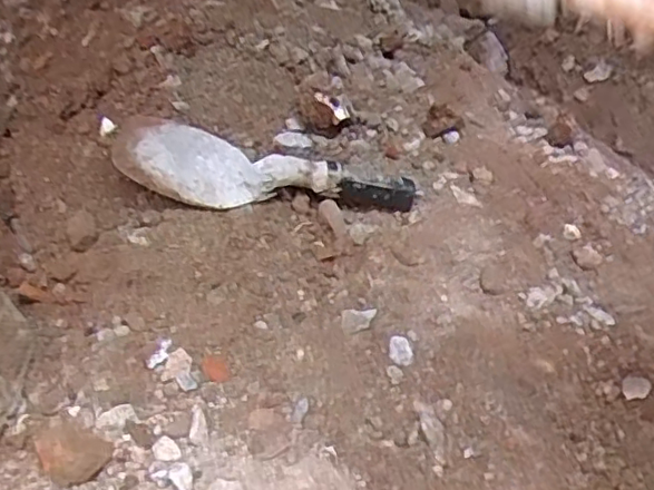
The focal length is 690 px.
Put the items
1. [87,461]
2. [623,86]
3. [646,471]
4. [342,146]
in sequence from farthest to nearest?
[623,86], [342,146], [646,471], [87,461]

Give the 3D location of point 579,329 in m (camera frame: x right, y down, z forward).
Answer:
(0.223, 0.074, 0.612)

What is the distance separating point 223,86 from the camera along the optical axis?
0.68 meters

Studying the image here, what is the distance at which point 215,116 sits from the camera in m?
0.66

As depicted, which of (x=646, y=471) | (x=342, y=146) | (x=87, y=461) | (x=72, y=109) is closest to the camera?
(x=87, y=461)

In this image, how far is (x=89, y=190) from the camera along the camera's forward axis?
0.60 metres

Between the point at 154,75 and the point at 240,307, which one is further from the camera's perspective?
the point at 154,75

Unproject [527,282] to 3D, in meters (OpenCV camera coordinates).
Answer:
(0.184, 0.034, 0.639)

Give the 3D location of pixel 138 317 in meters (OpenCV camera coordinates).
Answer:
(-0.147, 0.057, 0.543)

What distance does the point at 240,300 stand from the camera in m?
0.56

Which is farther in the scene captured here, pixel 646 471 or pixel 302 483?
pixel 646 471

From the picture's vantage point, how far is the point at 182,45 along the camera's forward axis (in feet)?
2.21

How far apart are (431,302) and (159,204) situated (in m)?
0.24

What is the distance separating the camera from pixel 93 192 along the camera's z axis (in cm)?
59.6

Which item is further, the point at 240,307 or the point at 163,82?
the point at 163,82

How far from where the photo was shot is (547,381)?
22.78 inches

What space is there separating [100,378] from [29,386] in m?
0.06

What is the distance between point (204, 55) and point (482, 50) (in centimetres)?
85.2

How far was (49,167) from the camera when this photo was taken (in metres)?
0.61

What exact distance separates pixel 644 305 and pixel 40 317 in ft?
1.73

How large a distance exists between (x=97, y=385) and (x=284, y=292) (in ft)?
0.53

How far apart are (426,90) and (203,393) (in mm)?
484

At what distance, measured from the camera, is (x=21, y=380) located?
0.51m
